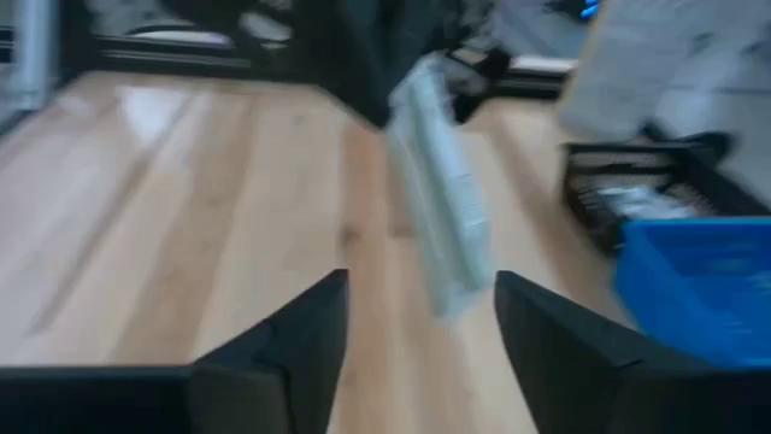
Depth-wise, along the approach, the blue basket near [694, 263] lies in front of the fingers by 8 in.
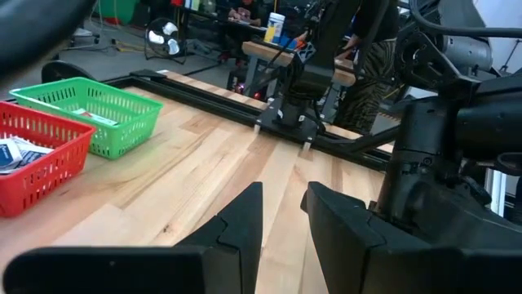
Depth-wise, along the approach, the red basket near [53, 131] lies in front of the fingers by 8 in.
